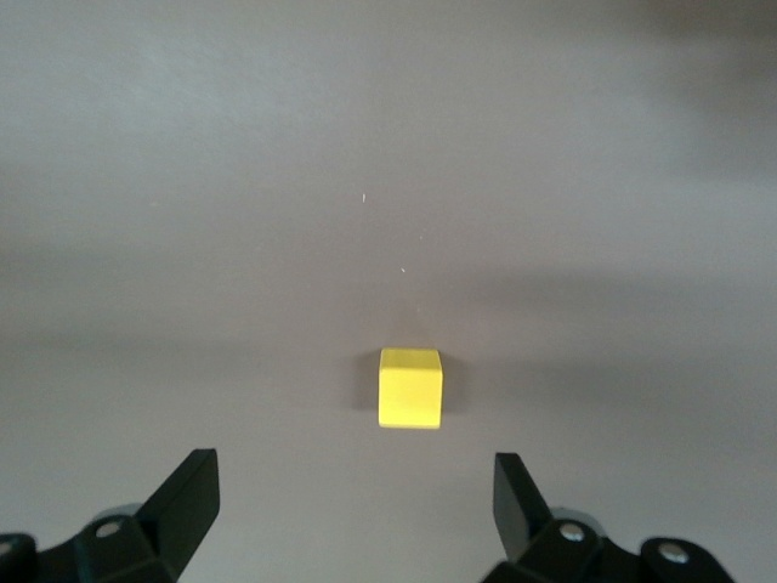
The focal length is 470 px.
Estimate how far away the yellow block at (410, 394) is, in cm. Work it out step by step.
Real span ≈ 6.5 cm
Edge pixels: (410, 349), (410, 428)
Span in pixels = 428 − 349 = 79 px
Distance from the camera = focal length × real span ÷ span in pixels = 470 × 6.5 ÷ 79 = 38.7 cm
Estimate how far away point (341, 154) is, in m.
0.37
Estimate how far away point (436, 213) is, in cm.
38.3
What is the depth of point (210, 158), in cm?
37.7
